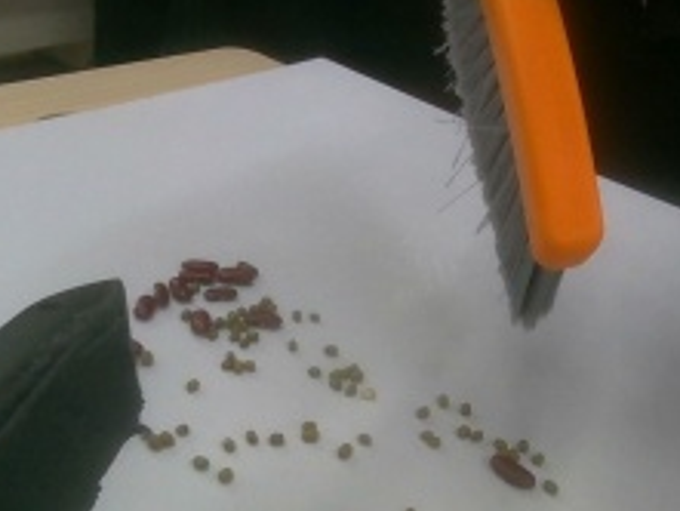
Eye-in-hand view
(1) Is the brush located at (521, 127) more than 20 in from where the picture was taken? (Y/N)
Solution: N
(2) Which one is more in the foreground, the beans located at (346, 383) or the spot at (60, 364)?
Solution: spot at (60, 364)
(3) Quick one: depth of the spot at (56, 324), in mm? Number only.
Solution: 80
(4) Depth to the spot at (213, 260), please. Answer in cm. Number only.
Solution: 32.9
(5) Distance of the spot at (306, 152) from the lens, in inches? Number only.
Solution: 17.8
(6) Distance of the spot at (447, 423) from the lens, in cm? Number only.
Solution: 26.4
